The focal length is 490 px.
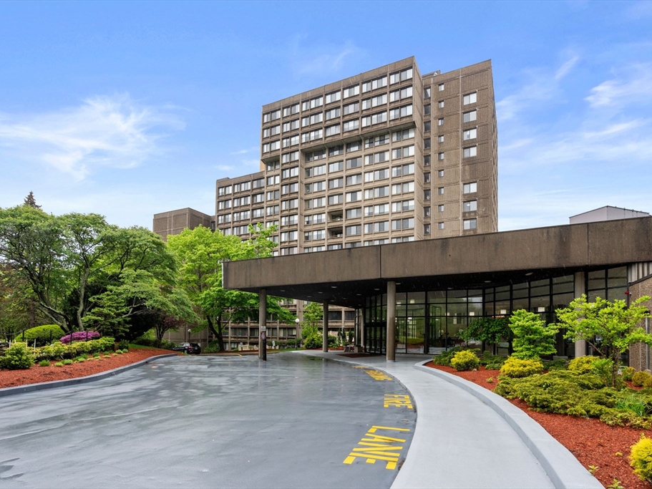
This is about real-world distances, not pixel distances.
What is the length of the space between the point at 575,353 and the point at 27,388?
2577 centimetres

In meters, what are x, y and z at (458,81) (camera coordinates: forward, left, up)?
(74.90, -20.37, 24.97)

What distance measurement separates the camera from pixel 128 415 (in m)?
13.4

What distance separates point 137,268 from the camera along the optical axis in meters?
43.3

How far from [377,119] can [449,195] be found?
1729 cm

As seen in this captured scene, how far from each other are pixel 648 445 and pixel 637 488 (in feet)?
1.93

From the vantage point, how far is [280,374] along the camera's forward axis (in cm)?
2518

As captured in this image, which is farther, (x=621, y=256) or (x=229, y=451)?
(x=621, y=256)

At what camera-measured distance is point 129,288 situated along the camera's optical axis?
38833mm

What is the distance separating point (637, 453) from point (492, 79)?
76104 mm

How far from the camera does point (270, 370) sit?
28.0 metres

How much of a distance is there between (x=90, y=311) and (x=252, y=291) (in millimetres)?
13398

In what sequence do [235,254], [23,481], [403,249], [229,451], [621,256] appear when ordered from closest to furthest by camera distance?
[23,481] < [229,451] < [621,256] < [403,249] < [235,254]

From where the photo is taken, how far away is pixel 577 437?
9399 mm

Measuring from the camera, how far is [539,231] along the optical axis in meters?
25.3

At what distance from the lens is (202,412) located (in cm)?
1377

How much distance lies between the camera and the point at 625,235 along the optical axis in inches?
910

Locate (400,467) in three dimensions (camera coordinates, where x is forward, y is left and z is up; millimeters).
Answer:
(8159, -1246, -3721)

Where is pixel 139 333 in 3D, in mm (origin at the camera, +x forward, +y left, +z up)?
(45824, 17355, -8348)

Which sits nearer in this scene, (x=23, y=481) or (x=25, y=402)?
(x=23, y=481)

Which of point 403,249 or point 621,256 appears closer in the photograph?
point 621,256

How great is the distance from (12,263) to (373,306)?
29.5 m

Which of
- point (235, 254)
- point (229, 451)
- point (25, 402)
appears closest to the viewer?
point (229, 451)
